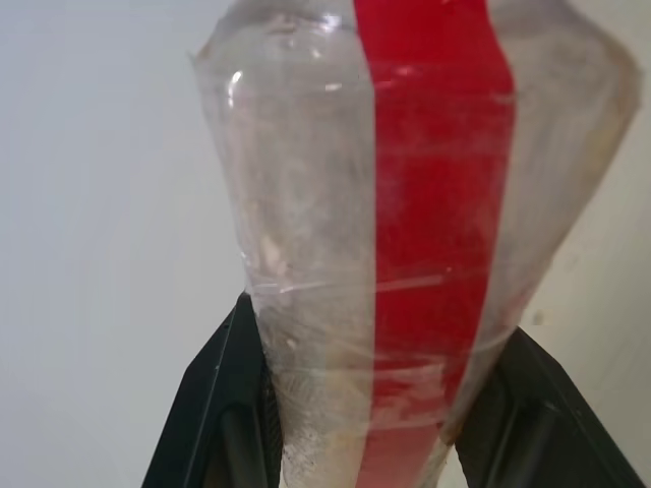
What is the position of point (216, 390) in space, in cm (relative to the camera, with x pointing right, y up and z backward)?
(-1.7, -2.3, -6.2)

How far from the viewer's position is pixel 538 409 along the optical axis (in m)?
0.063

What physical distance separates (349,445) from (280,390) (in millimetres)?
16

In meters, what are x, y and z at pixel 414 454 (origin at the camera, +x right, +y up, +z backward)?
(0.017, -0.039, -0.074)

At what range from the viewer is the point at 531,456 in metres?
0.064

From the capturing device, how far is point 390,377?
63mm

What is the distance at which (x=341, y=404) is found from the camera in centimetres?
6.6

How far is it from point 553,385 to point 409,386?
24 millimetres

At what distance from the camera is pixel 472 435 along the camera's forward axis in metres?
0.070

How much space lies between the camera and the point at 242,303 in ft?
0.254

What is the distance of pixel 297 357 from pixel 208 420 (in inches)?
0.64

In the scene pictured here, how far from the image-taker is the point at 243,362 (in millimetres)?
66

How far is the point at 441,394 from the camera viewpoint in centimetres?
6.7

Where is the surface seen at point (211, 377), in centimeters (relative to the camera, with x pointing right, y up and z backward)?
(-1.8, -2.1, -6.4)

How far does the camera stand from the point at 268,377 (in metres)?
0.067
